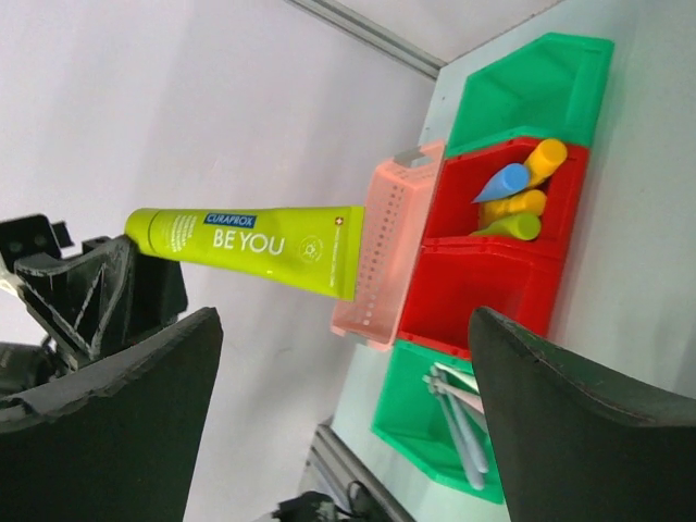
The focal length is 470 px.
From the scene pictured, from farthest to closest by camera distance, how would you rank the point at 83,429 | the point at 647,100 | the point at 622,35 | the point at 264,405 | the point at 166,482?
the point at 264,405, the point at 622,35, the point at 647,100, the point at 166,482, the point at 83,429

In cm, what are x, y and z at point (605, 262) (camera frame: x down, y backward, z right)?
(0.2, -44.6, 24.6)

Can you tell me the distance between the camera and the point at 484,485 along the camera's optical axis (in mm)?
448

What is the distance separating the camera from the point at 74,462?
0.228 ft

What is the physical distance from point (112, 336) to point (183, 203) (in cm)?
50.5

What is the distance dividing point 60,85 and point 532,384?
0.792 meters

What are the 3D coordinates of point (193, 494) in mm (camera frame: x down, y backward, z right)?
(406, -806, -270)

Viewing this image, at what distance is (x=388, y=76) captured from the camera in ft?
2.955

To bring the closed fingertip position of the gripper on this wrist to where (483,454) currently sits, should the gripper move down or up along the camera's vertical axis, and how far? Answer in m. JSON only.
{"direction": "down", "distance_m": 0.171}

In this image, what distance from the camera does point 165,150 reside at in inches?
29.39

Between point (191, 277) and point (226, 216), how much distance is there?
1.896 ft

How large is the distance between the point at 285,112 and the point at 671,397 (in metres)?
0.815

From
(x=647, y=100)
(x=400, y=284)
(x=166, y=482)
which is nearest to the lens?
(x=166, y=482)

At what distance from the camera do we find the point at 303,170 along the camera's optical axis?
33.32 inches

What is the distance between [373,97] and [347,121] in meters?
0.073

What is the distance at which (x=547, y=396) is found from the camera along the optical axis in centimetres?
9.3

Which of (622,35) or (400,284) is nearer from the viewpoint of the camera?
(622,35)

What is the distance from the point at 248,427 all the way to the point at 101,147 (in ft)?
1.730

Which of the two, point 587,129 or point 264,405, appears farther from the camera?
point 264,405

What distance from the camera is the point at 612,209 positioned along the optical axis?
18.00 inches

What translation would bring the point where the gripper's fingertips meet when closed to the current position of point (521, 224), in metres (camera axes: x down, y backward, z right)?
(-0.054, -0.320, 0.175)

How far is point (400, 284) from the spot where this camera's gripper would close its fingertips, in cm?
63.2

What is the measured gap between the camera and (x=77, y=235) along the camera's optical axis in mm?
707

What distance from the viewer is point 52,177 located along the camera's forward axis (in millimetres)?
685

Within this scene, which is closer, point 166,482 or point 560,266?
point 166,482

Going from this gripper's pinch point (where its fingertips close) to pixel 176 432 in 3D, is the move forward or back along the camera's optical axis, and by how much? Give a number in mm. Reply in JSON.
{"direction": "back", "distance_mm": 39}

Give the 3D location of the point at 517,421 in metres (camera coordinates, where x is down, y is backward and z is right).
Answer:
(0.038, -0.110, 0.040)
